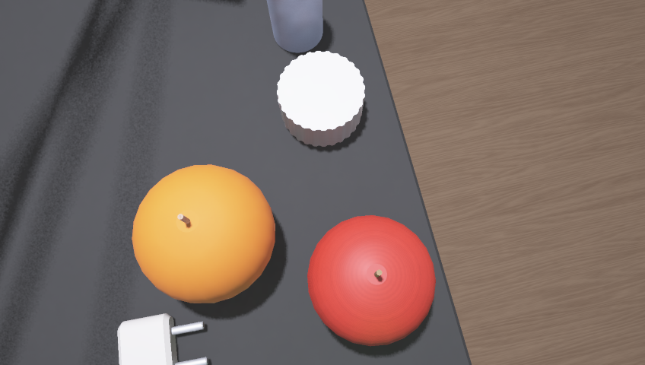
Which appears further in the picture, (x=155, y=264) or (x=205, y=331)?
(x=205, y=331)

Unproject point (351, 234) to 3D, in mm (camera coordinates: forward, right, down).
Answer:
(215, 14, 25)

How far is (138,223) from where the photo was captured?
0.214 m

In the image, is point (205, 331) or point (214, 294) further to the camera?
point (205, 331)

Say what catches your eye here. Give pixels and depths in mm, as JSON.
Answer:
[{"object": "cap", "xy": [321, 98], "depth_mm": 264}]

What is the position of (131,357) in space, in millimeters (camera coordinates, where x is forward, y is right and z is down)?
(239, -102, 94)

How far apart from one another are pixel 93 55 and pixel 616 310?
1.057 metres

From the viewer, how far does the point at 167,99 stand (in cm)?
29.5

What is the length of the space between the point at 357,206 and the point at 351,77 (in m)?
0.078

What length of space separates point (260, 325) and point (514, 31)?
3.631 feet

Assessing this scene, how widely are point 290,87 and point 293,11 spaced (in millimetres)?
44

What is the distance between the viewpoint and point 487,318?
0.932 m

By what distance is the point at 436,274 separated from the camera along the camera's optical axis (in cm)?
26.2

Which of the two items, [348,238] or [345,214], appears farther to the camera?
[345,214]

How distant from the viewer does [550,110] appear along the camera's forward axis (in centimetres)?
105.8

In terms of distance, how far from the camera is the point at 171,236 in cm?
20.3

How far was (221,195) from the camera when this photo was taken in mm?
212

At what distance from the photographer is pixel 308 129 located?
262mm
